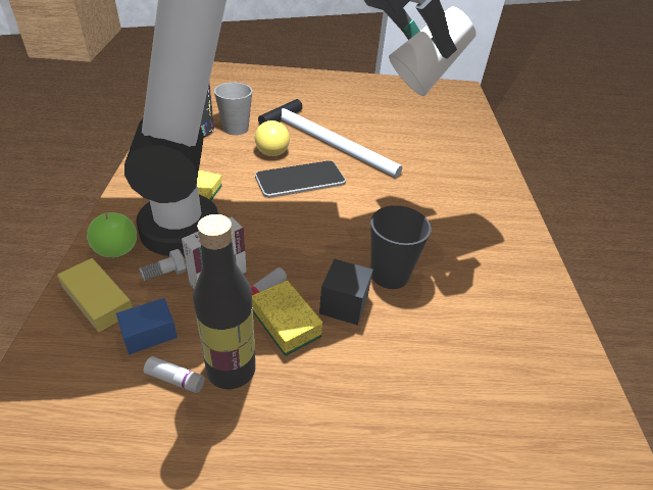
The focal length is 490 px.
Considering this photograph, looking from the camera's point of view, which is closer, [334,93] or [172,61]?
[172,61]

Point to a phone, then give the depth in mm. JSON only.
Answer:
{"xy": [299, 179], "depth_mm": 890}

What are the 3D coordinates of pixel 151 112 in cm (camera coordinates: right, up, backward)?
(-21.9, 16.5, -61.2)

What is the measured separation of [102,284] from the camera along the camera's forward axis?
0.65 metres

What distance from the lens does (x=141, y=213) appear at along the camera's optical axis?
75.0cm

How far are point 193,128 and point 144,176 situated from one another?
9.1 cm

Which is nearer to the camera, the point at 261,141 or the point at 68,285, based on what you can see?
the point at 68,285

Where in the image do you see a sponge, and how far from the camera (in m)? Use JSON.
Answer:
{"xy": [287, 317], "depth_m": 0.623}

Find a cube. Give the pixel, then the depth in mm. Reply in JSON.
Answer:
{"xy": [345, 291], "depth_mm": 632}

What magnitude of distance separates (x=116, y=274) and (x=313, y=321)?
0.988ft

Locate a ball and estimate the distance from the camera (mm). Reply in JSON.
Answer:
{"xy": [271, 138], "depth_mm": 906}

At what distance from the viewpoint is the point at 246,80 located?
1.19 m

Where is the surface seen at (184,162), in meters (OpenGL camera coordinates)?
(-0.185, 0.107, -0.636)

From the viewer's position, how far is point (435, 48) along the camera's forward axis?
1.935 ft

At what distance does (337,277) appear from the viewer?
0.65m

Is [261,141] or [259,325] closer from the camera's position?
[259,325]

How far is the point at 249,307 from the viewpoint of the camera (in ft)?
1.68

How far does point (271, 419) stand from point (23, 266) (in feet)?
4.77

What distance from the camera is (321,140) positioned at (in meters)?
1.00

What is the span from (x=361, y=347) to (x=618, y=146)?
246.7 cm

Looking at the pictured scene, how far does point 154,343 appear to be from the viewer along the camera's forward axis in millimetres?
614
